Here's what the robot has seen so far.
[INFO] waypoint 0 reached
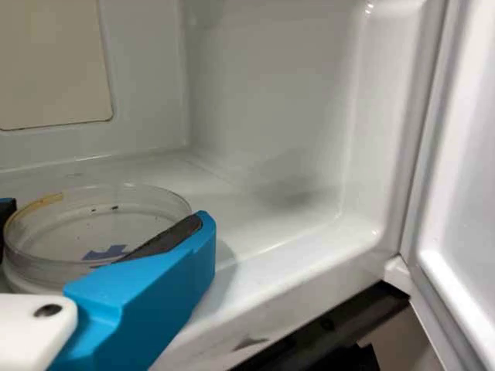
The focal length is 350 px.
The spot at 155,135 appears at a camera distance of 39 cm.
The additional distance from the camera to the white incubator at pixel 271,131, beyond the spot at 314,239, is 6 cm.
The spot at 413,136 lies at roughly 19 cm from the camera.
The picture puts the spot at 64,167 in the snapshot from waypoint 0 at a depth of 34 cm.
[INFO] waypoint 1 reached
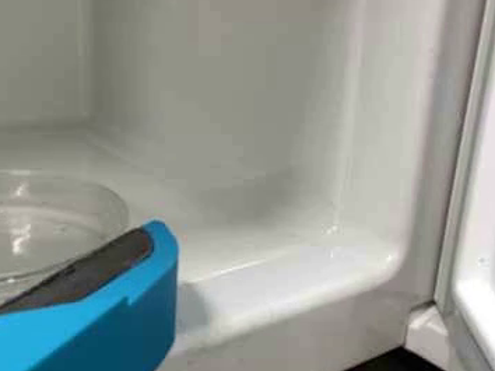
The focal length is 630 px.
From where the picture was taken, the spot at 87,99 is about 41 cm away.
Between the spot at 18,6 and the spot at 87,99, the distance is 7 cm.
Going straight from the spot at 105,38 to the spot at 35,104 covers 6 cm.
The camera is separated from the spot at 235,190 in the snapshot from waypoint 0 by 30 cm.
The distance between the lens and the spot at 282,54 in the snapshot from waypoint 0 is 26 cm.
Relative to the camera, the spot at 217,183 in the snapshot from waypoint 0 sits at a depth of 31 cm.
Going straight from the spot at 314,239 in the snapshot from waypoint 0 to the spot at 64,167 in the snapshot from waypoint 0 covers 26 cm.
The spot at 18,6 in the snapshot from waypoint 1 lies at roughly 37 cm from the camera.
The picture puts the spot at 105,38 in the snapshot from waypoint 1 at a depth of 38 cm.
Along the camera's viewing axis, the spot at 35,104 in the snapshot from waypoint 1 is 39 cm out.
